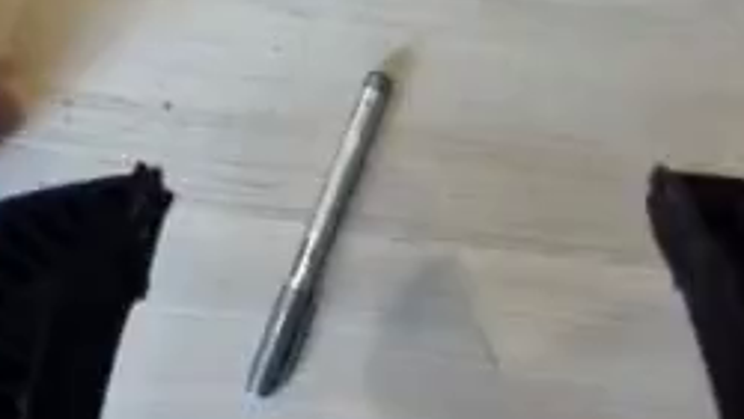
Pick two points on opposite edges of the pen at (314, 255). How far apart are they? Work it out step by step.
Real span ≈ 15.0 cm
Edges: (263, 395), (387, 58)
Apparent span = √((387 - 263)² + (395 - 58)²) = 359 px
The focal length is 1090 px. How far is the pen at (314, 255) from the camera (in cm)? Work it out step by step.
Depth = focal length × real span / apparent span = 1090 × 15.0 / 359 = 45.5 cm
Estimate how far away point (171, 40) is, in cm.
48.3
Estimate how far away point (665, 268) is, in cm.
44.1
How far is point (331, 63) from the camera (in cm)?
47.4
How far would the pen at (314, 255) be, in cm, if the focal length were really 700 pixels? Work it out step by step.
Depth = focal length × real span / apparent span = 700 × 15.0 / 359 = 29.2 cm
